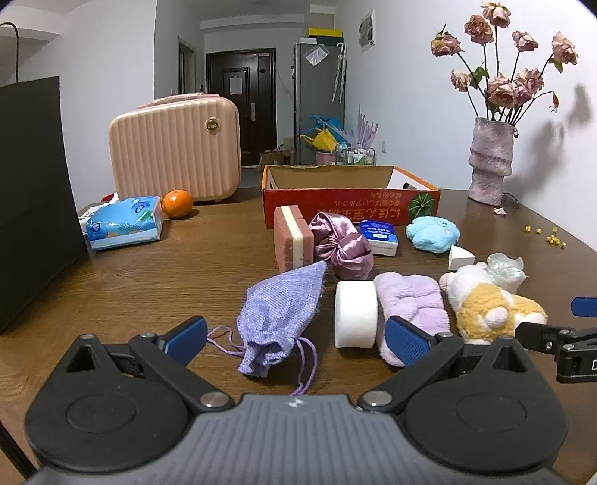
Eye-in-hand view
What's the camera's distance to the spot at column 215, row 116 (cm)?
The camera sees the spot at column 215, row 116 at a depth of 51.6 centimeters.
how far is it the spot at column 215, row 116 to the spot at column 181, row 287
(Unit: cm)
A straight line from the spot at column 215, row 116 to the spot at column 181, row 287 would be 37.3 centimeters long.
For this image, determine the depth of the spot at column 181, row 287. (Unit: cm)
The distance from the camera to the spot at column 181, row 287 comes out to 32.8 centimeters.
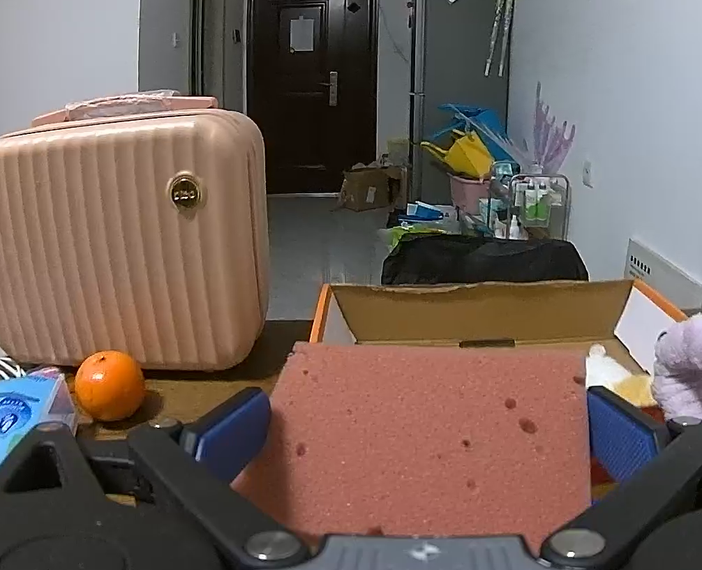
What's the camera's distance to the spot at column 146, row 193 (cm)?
The camera sees the spot at column 146, row 193 at a depth of 41.1 centimeters.
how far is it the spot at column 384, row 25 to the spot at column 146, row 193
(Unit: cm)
A straight line from the spot at column 384, row 25 to the spot at column 146, row 193 would be 447.8 centimeters long.
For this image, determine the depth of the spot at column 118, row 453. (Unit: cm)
The distance from the camera to the spot at column 118, row 453 comes out to 9.3 centimeters.
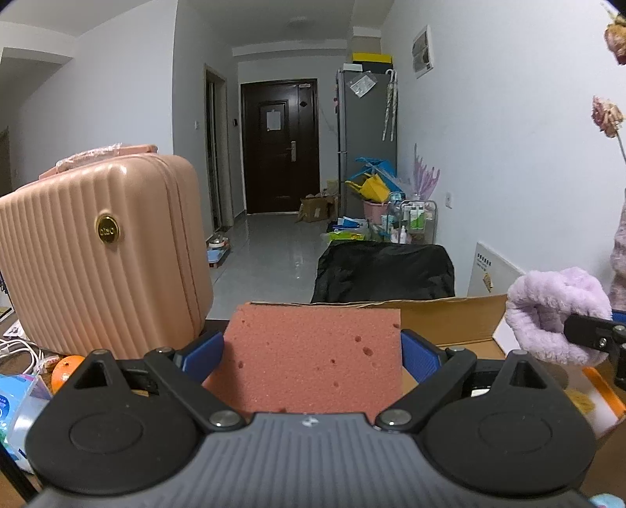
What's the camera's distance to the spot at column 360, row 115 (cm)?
The camera sees the spot at column 360, row 115 at a depth of 249.2 centimeters.
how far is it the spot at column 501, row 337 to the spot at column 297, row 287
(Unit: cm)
A straight line from the spot at column 501, row 337 to the spot at column 297, row 287 would be 194.4 centimeters long.
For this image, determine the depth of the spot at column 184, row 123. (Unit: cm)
The distance from the camera to the spot at column 184, row 123 comes out to 232.3 centimeters.
